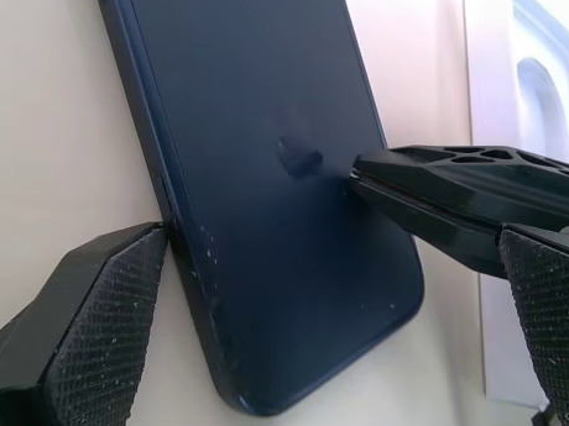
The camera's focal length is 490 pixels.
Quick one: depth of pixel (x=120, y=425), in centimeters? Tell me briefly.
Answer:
Seen from the camera, pixel (x=120, y=425) lies at a depth of 7.8 cm.
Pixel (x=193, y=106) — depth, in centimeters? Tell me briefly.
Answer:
Pixel (x=193, y=106) sits 10.4 cm from the camera.
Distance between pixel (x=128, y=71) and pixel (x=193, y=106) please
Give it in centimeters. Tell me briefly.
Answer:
Measured in 3D, the distance from pixel (x=128, y=71) to pixel (x=193, y=106) is 1.5 cm.
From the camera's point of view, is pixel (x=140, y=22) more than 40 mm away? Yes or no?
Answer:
Yes
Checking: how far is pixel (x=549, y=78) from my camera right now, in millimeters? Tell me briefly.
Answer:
The distance from the camera to pixel (x=549, y=78) is 267 mm.
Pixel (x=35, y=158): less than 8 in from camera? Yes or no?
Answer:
Yes
